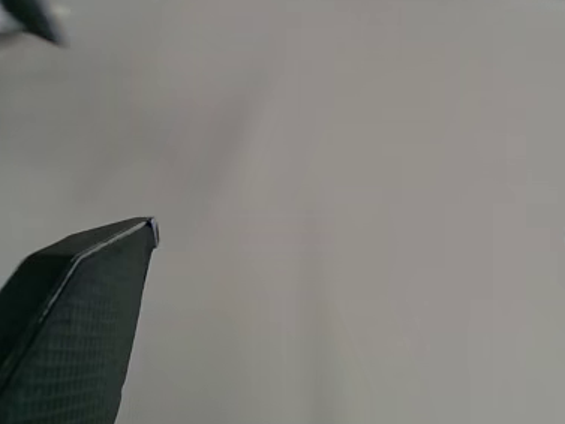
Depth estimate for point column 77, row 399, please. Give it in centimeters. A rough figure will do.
That's 7 cm.
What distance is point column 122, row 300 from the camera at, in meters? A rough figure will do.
0.09 m from the camera.
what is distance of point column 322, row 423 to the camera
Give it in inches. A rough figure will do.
The depth is 10 in.
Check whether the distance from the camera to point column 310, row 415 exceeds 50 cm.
No.
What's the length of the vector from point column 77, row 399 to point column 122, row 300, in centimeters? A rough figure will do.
Close to 2 cm.
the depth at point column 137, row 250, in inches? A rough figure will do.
It's roughly 4 in from the lens.
